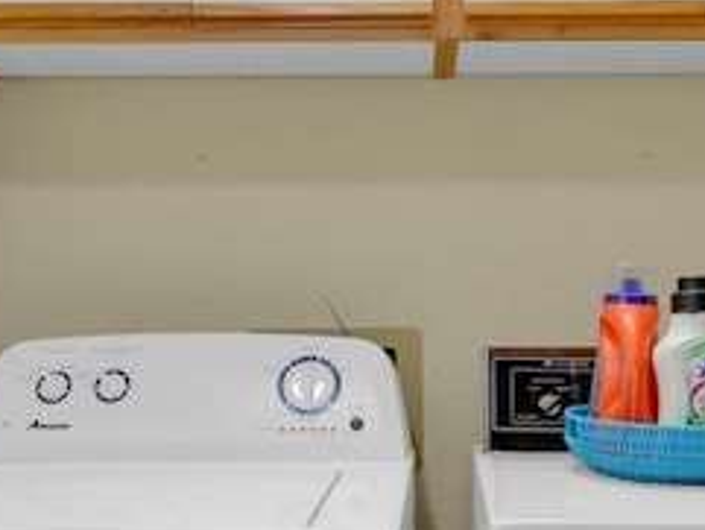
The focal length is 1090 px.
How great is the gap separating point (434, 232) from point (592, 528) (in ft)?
2.94

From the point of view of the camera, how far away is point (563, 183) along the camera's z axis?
6.21 feet

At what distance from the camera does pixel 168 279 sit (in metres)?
1.94

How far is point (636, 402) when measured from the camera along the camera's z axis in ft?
4.75

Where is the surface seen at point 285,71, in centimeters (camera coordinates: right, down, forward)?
(-11, -32, 188)

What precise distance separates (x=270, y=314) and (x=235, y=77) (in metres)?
0.41

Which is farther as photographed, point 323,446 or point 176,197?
point 176,197

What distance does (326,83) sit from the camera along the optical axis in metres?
1.92

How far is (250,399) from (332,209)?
16.3 inches

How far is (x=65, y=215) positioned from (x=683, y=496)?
3.95 feet

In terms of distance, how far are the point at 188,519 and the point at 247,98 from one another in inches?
37.8

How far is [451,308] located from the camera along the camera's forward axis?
6.24 ft

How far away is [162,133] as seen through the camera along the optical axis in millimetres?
1946

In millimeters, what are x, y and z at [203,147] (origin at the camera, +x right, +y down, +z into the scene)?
(-257, -201, 1941)

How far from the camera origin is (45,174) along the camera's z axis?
196cm

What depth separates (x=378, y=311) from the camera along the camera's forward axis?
1.91 meters

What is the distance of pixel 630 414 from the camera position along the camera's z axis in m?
1.44

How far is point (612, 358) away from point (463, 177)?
542 millimetres

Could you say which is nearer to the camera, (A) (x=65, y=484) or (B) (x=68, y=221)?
(A) (x=65, y=484)

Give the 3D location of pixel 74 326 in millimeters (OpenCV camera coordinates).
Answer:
(-486, 111, 1952)
